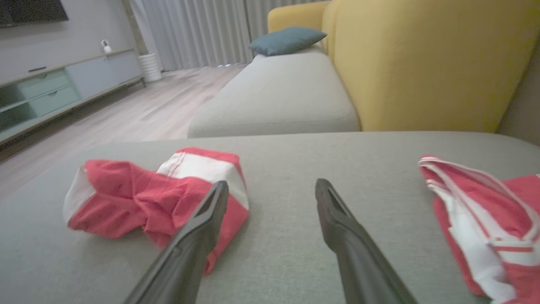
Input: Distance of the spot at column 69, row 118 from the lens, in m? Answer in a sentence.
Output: The camera is separated from the spot at column 69, row 118 by 2.204 m.
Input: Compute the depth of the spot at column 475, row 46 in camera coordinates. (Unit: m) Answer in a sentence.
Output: The z-distance from the camera to the spot at column 475, row 46 is 0.436 m.
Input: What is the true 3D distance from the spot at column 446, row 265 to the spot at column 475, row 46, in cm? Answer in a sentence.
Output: The distance from the spot at column 446, row 265 to the spot at column 475, row 46 is 47.0 cm.
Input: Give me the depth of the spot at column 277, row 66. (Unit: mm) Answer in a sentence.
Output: The distance between the lens and the spot at column 277, row 66 is 1211 mm.
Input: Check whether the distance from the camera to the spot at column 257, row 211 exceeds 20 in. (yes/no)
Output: no
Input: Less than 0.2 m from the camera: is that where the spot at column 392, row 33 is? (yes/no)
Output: no
